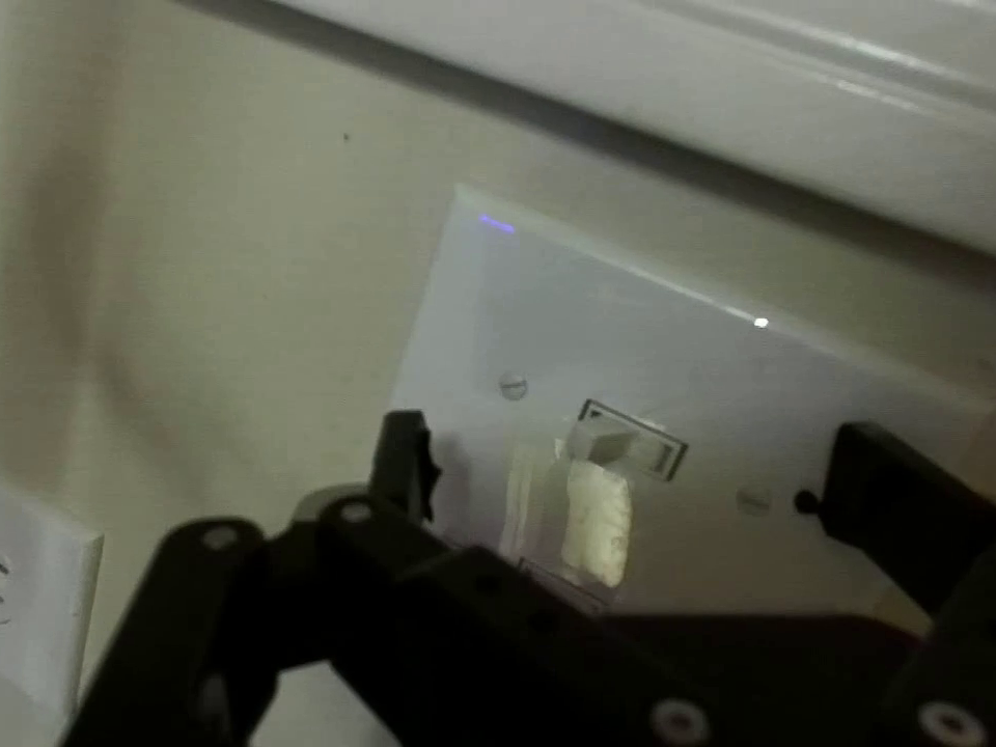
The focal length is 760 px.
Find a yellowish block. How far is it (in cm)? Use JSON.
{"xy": [600, 524], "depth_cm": 18.3}
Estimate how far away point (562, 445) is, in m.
0.182
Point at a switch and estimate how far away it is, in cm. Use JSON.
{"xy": [607, 442], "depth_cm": 17.8}
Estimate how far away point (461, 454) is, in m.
0.193
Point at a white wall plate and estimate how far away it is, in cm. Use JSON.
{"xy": [715, 385], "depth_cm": 16.6}
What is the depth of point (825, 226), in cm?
15.3
